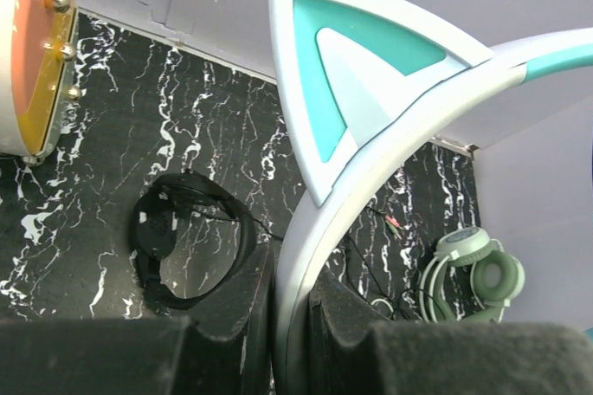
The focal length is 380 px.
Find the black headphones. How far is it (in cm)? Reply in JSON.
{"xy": [180, 191], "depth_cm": 49.4}
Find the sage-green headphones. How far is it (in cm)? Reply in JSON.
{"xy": [465, 248], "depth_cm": 69.1}
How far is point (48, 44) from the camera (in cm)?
36.6
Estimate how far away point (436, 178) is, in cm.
84.2
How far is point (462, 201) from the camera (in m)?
0.86
